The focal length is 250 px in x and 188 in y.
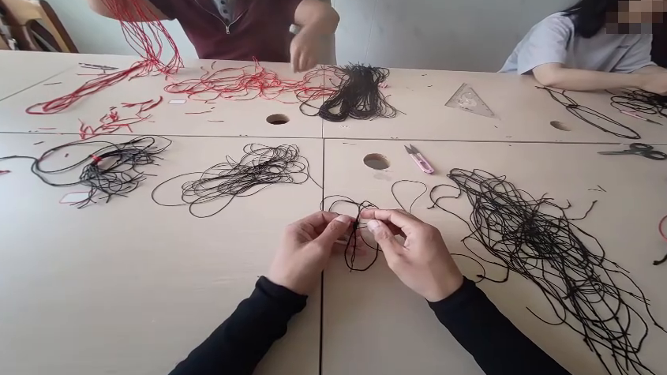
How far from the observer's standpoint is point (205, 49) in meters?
0.790

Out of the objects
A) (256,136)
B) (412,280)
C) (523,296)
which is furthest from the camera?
(256,136)

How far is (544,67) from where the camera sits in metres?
0.717

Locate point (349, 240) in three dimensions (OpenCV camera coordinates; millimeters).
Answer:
(22, 83, 323)

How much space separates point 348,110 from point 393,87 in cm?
22.4

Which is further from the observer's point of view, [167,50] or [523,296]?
[167,50]

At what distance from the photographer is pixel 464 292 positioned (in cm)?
25.9

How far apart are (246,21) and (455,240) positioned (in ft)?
3.194

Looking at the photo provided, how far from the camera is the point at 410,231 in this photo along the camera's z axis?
0.911 feet

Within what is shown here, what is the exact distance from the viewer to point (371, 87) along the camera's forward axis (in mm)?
666

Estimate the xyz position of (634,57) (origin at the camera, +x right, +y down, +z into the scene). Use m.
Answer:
(1.139, -0.643, 0.777)

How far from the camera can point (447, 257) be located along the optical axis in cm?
26.9

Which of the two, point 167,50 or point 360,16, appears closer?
point 167,50

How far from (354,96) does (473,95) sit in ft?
1.183

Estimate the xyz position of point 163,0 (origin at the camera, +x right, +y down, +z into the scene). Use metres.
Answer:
(-0.537, -0.779, 0.694)

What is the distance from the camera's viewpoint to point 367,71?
747 mm

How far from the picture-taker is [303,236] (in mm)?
297

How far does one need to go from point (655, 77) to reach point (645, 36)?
25.4cm

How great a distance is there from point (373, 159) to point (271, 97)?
366mm

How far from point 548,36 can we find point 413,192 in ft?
3.146

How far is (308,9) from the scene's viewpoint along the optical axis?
2.144ft

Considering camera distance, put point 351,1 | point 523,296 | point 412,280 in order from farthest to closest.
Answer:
1. point 351,1
2. point 523,296
3. point 412,280

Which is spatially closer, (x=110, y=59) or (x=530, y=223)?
(x=530, y=223)
